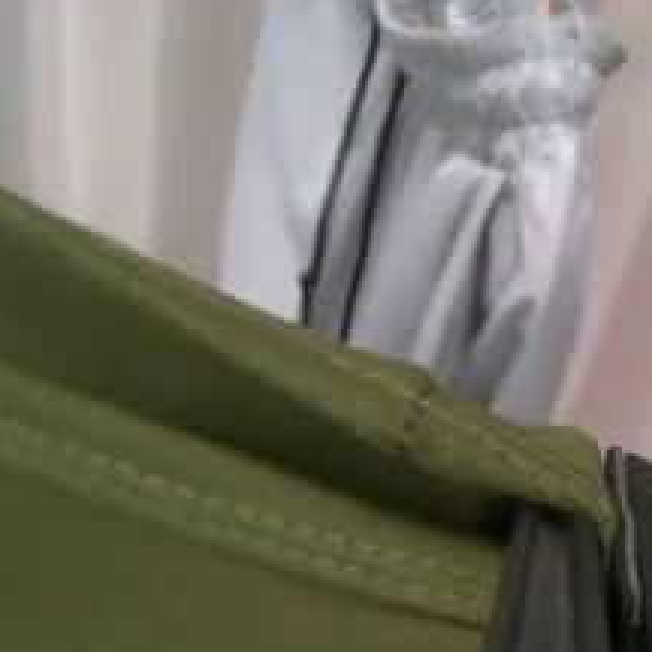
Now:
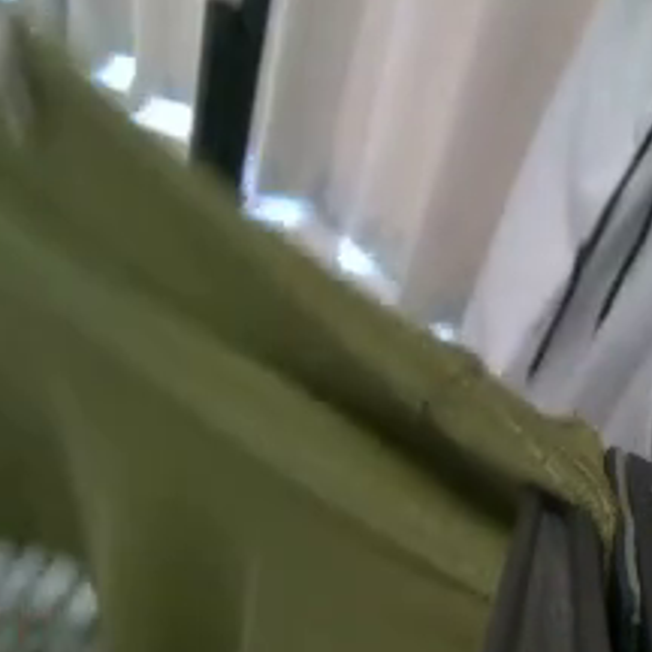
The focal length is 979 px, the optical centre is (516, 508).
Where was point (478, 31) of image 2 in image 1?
[161, 36]
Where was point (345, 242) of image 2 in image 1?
hidden
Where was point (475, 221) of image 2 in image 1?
[208, 242]
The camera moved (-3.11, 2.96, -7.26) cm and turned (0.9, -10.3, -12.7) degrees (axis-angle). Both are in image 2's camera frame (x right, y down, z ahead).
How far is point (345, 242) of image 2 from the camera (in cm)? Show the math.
Match in image 1: hidden, so can't triangulate
Depth by eye ≈ 173.9 cm
